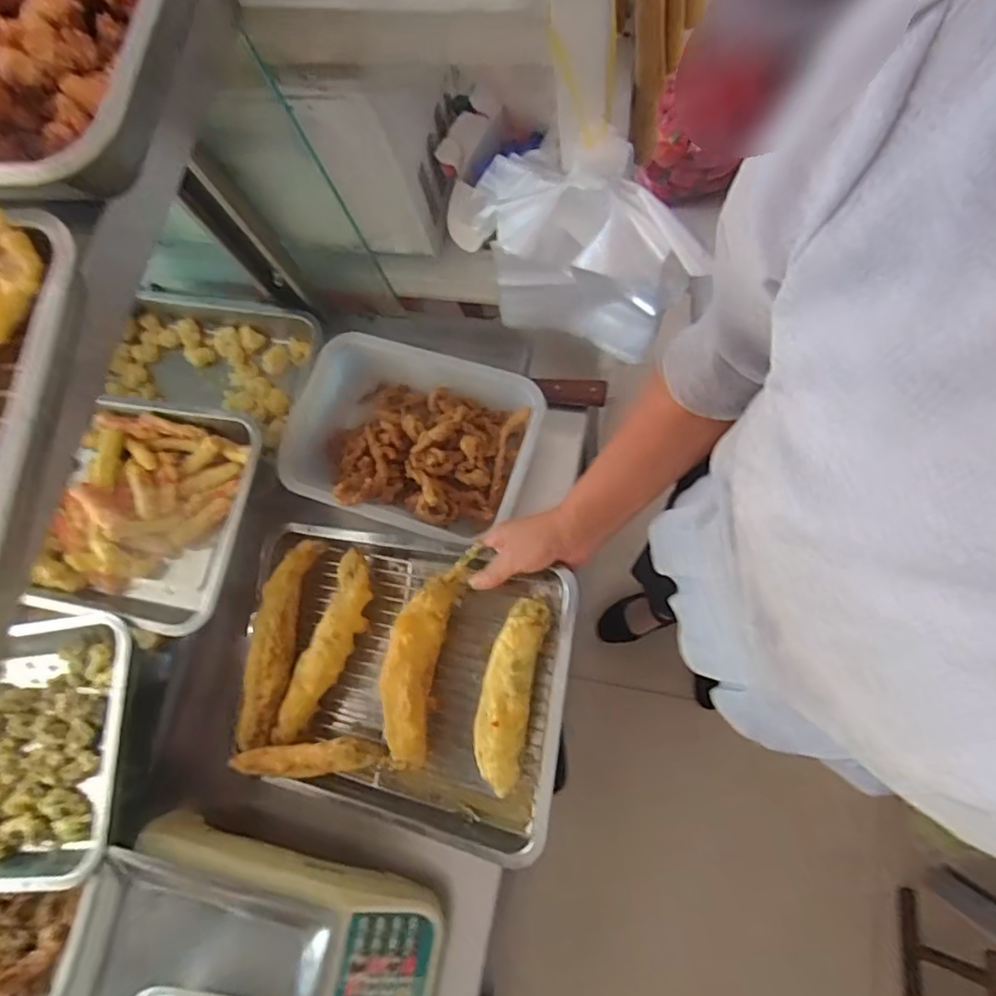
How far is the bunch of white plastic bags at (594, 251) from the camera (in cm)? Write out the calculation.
Edges: (494, 254), (709, 254)
True size ≈ 21.1 cm
Size in the image = 709 − 494 = 215 px
Focal length ≈ 600 px
Distance = focal length × true size ÷ size in the image = 600 × 21.1 ÷ 215 = 58.9 cm
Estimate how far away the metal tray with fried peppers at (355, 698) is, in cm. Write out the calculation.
Edges: (276, 533), (533, 862)
True size ≈ 43.6 cm
Size in the image = √((533 − 276)² + (862 − 533)²) = 417 px
Distance = focal length × true size ÷ size in the image = 600 × 43.6 ÷ 417 = 62.7 cm
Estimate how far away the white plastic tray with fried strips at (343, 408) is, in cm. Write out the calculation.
Edges: (295, 401), (527, 472)
True size ≈ 29.3 cm
Size in the image = √((527 − 295)² + (472 − 401)²) = 243 px
Distance = focal length × true size ÷ size in the image = 600 × 29.3 ÷ 243 = 72.3 cm
